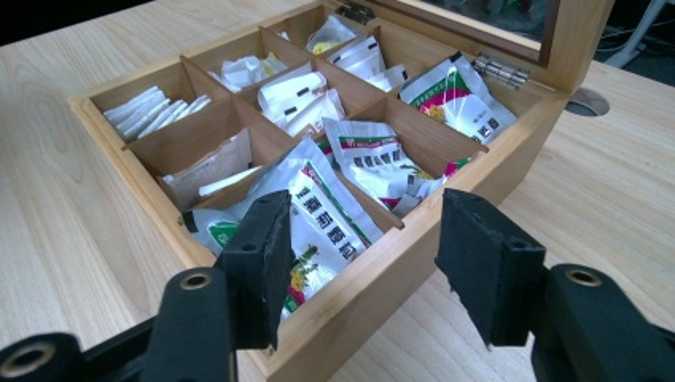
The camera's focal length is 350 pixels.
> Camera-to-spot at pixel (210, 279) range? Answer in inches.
2.6 inches
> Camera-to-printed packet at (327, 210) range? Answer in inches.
6.5 inches
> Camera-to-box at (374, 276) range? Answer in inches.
5.4 inches
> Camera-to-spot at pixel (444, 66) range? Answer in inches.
9.3 inches
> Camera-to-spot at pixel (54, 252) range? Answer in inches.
9.3 inches
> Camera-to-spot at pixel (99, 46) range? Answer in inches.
16.9 inches
